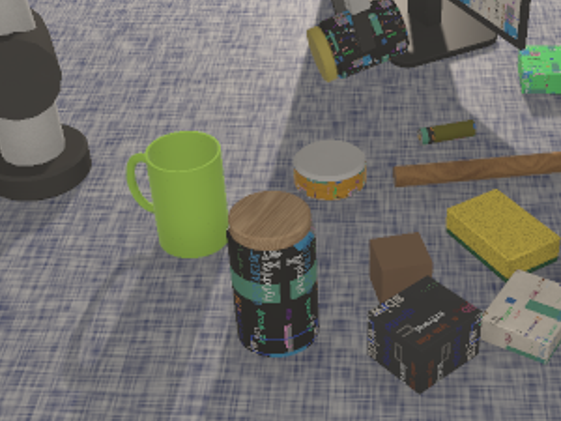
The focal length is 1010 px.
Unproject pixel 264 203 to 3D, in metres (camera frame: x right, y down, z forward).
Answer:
(-0.014, -0.007, 0.926)

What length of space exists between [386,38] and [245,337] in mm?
468

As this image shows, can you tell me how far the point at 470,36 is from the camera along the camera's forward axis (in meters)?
1.462

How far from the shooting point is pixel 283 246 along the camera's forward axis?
890 millimetres

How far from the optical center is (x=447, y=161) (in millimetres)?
1182

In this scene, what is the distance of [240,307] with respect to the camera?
3.111ft

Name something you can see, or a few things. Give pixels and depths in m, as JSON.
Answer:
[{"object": "hammer", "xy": [539, 163], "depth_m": 1.176}, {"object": "sponge", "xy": [502, 234], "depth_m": 1.053}, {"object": "box", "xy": [423, 333], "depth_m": 0.906}, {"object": "battery", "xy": [445, 131], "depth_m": 1.248}]

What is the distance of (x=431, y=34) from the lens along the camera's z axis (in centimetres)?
147.3

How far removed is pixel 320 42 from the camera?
1.250 m

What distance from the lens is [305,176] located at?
45.75 inches

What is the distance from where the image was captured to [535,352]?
942 millimetres

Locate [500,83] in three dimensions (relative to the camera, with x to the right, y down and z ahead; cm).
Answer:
(29.6, -17.1, 137.0)

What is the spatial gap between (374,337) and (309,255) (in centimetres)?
10.4
